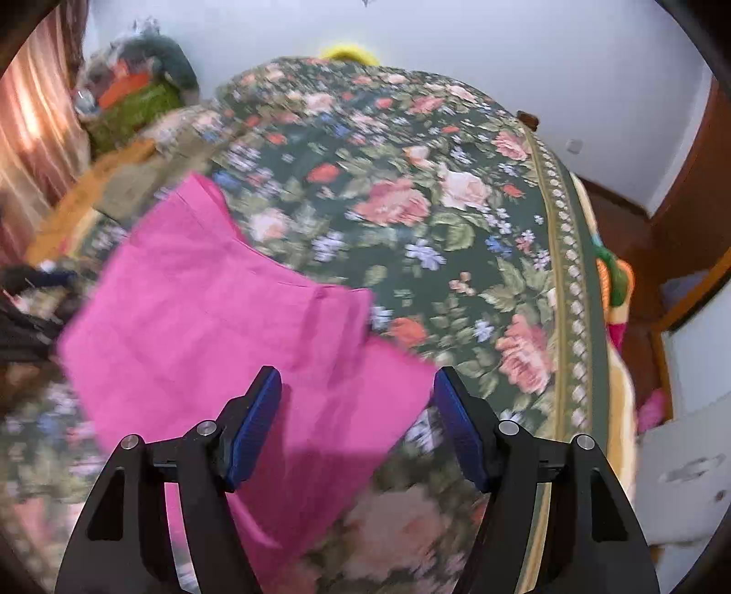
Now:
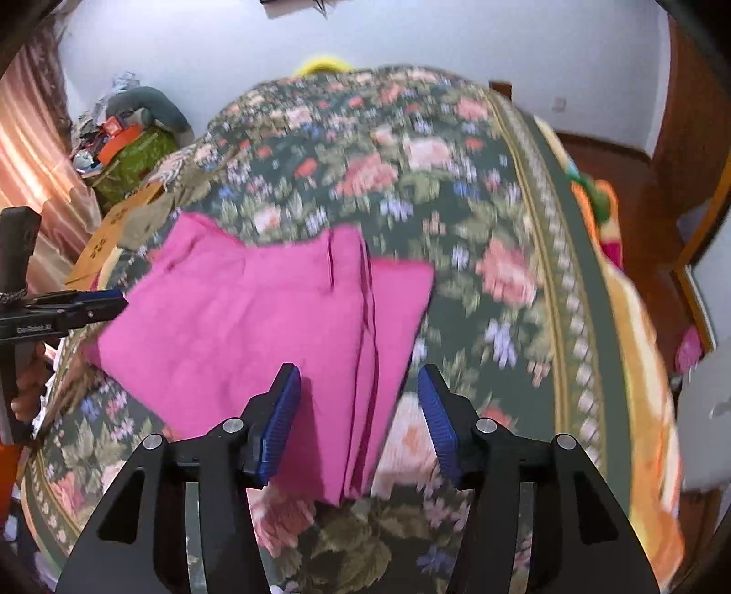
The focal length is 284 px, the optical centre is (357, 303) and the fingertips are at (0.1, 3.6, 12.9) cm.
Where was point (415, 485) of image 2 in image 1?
[410, 567]
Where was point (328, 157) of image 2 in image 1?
[352, 165]
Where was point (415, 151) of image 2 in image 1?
[451, 182]
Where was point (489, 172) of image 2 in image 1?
[523, 229]
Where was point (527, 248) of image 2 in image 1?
[548, 327]
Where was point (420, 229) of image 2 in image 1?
[447, 288]
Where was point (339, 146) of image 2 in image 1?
[366, 155]
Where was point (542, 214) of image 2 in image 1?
[567, 289]
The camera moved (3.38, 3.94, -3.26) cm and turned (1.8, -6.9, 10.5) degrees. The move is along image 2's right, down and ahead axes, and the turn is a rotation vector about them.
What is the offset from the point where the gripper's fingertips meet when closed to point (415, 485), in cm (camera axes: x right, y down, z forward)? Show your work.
Match in image 1: (410, 567)
Lens distortion: too large to triangulate
Estimated depth ≈ 11.9 cm
Right of the camera ≈ 2.9 cm
Down from the camera ≈ 9.2 cm
Offset = (right, down, depth) − fingertips = (2.9, 9.2, 11.9) − (0.1, 3.6, 12.9) = (2.8, 5.6, -1.0) cm
Between the fingers? no
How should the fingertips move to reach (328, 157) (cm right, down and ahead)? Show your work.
Match in image 1: (352, 165)
Lens distortion: significant, but it mostly cancels in the depth
Without the rotation = (352, 165) rotated by (-1.8, 6.9, -10.5) degrees = (362, 176)
Shift in x = 362 − 328 = 34 px
Pixels from centre = 362 − 357 = 5 px
Depth = (focal length × move right − pixels from centre × move ahead) ÷ shift = (284 × 3.38 − 5 × (-3.26)) ÷ 34 = (959.92 − (-16.3)) ÷ 34 = 976.22 ÷ 34 = 28.7 cm
Right of the camera ≈ -3.2 cm
Down from the camera ≈ -16.4 cm
Offset = (right, down, depth) − fingertips = (-3.2, -16.4, 28.7) − (0.1, 3.6, 12.9) = (-3.3, -20.0, 15.8) cm
Between the fingers? no
